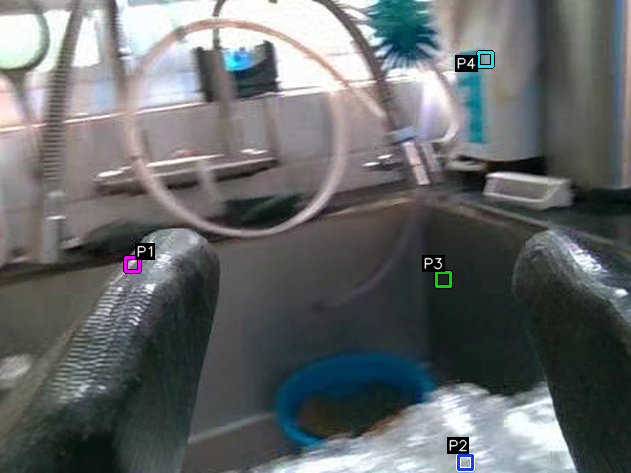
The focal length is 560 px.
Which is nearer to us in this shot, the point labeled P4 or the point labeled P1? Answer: The point labeled P1.
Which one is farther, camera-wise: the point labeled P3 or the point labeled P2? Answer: The point labeled P3.
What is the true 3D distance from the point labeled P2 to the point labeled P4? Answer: 48.7 cm.
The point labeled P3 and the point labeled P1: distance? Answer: 55.1 cm.
